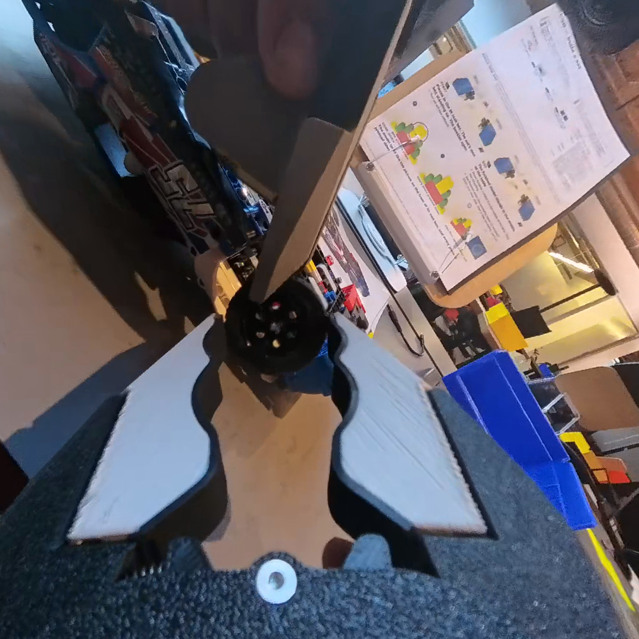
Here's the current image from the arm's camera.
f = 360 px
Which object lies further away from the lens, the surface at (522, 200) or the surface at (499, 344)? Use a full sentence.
Of the surface at (522, 200) and the surface at (499, 344), the more remote from the camera is the surface at (499, 344).

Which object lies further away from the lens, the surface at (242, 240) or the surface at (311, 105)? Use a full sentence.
Of the surface at (242, 240) and the surface at (311, 105), the more remote from the camera is the surface at (242, 240).

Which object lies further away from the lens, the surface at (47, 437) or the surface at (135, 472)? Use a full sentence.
Of the surface at (47, 437) and the surface at (135, 472), the more remote from the camera is the surface at (47, 437).

